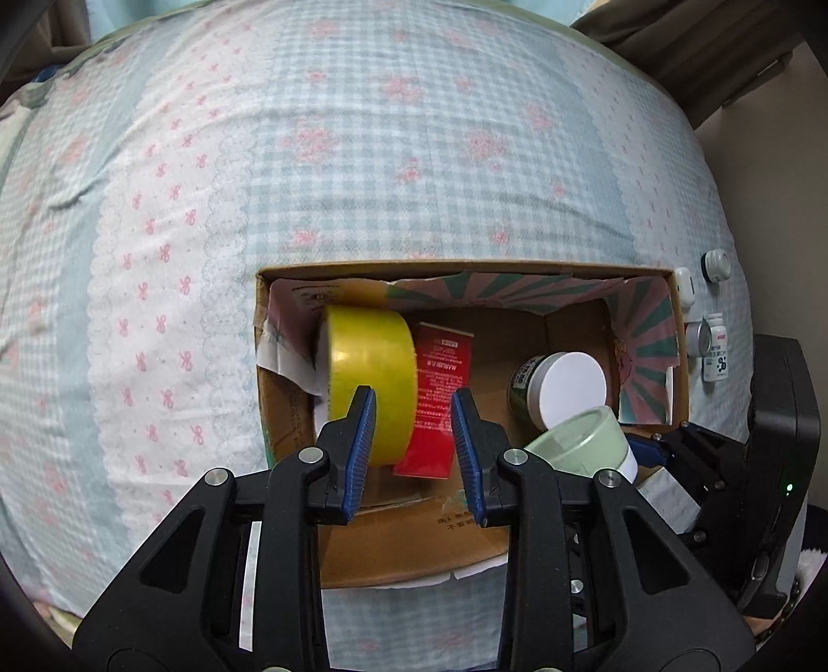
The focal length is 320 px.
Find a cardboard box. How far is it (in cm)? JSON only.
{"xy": [412, 528], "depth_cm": 17.7}
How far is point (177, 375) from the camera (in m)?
0.199
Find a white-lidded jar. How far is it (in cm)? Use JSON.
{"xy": [550, 388], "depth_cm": 21.2}
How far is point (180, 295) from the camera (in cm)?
20.7
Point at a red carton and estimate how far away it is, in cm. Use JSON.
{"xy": [444, 351], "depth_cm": 21.1}
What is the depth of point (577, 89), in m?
0.345
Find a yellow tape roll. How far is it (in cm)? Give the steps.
Pixel: (369, 346)
Edge pixels: (328, 388), (417, 379)
Apparent span = √((417 − 328)² + (388 − 379)²) = 89 px
True span ≈ 4.4 cm
Depth = focal length × true span ÷ apparent span = 320 × 4.4 ÷ 89 = 15.8 cm
